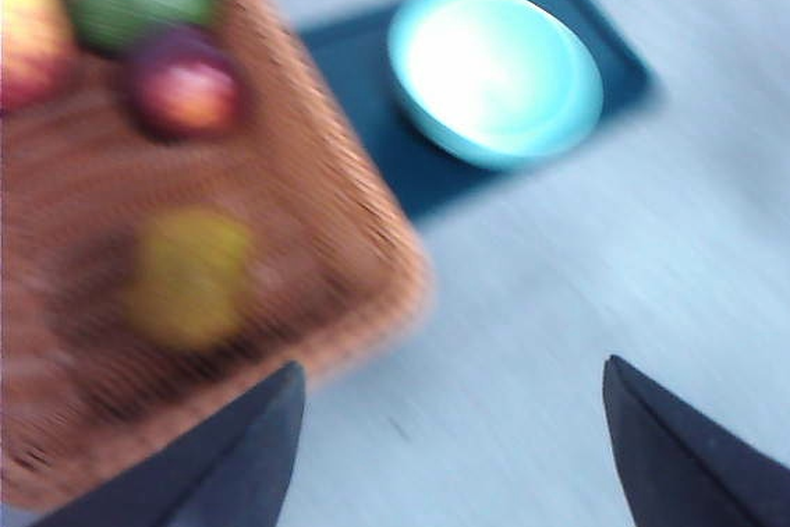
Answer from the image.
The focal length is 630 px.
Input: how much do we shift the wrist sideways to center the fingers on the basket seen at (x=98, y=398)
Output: 17.0 centimetres to the left
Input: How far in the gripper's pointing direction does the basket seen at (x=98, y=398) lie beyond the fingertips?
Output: 14.8 centimetres
